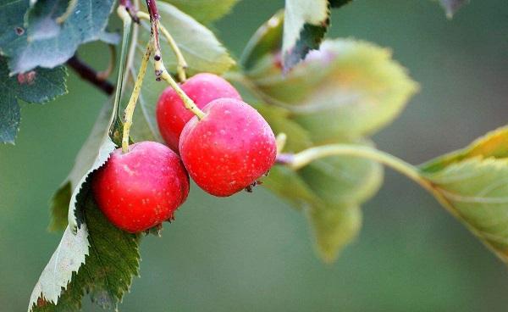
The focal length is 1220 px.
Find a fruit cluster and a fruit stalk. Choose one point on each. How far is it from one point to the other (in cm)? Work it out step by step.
Fruit cluster: at (199, 151), depth ≈ 20.7 cm
Fruit stalk: at (135, 97), depth ≈ 21.3 cm
Gap in the image plane ≈ 1.5 cm
Depth gap = 21.3 - 20.7 = 0.6 cm
Distance = √(gap in the image plane² + depth gap²) = √(1.5² + 0.6²) = 1.6 cm
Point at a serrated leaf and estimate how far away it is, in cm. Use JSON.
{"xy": [337, 88], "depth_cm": 30.3}
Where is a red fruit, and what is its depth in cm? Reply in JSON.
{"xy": [227, 147], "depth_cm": 20.7}
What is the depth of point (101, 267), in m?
0.219
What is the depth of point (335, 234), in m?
0.321
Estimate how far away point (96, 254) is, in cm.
21.8
